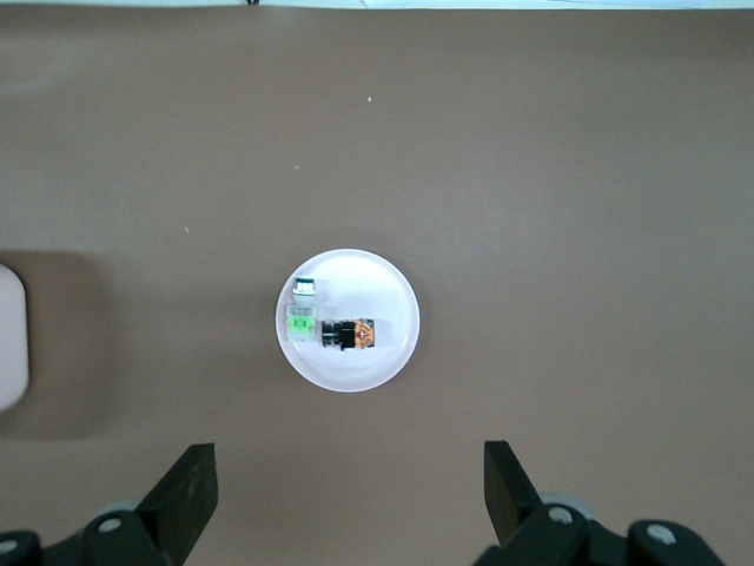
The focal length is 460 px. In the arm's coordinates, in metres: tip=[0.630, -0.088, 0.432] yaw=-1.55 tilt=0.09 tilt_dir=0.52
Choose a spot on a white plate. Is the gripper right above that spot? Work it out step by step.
White plate: pixel (359, 285)
Where the gripper would land: (382, 317)
Gap right in the image ≈ -0.029 m
Gap up in the image ≈ 0.041 m
Image right, in the arm's axes = (cos(yaw), sin(yaw)) = (cos(-1.55), sin(-1.55)) = (0.021, -1.000)
Image up, in the arm's axes = (-sin(yaw), cos(yaw)) = (1.000, 0.021)
Move = gap right × image right + gap up × image up = -0.029 × (0.021, -1.000) + 0.041 × (1.000, 0.021) = (0.040, 0.030) m
New position = tip + move = (0.630, -0.088) + (0.040, 0.030) = (0.670, -0.058) m
Length of the move = √(0.040² + 0.030²) = 0.050 m
Lined up (within 0.02 m)? 0.050 ≥ 0.02, so no
